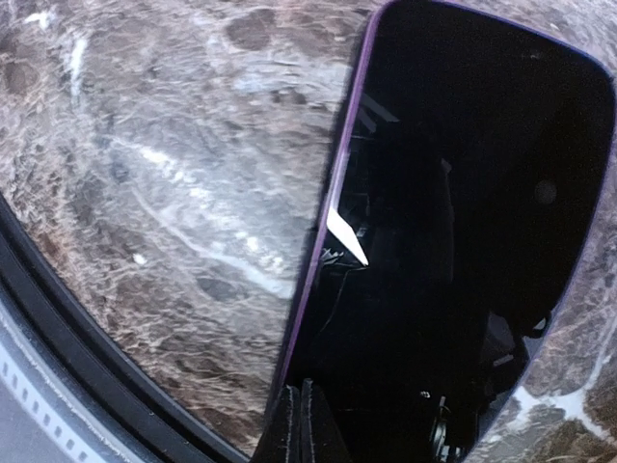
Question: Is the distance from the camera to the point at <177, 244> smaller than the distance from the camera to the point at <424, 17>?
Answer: no

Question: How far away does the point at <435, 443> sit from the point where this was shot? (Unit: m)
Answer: Somewhere near 0.099 m.

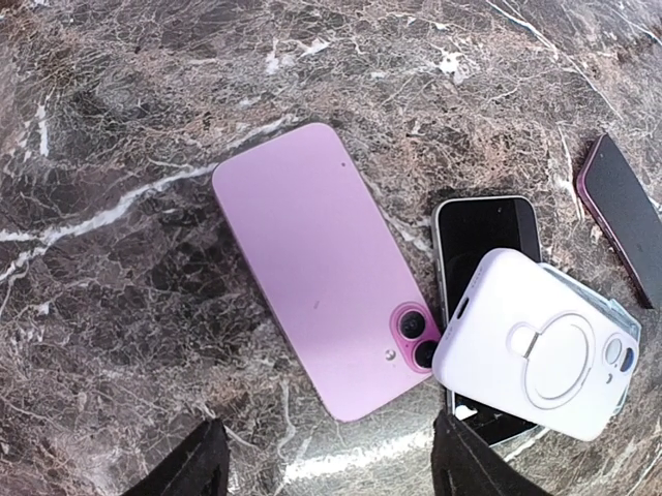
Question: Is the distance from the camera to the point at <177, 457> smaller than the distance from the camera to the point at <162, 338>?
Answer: yes

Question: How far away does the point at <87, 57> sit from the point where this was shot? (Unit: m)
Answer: Somewhere near 0.170 m.

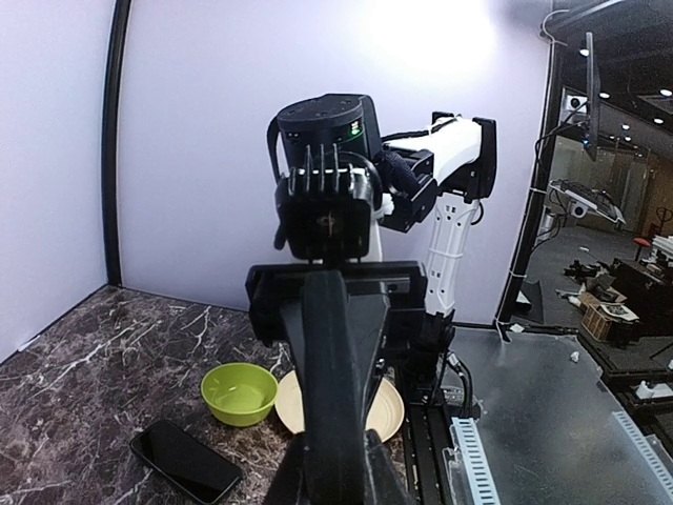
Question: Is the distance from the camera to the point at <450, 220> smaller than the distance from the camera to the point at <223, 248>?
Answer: yes

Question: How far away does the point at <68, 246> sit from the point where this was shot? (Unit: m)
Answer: Somewhere near 0.676 m.

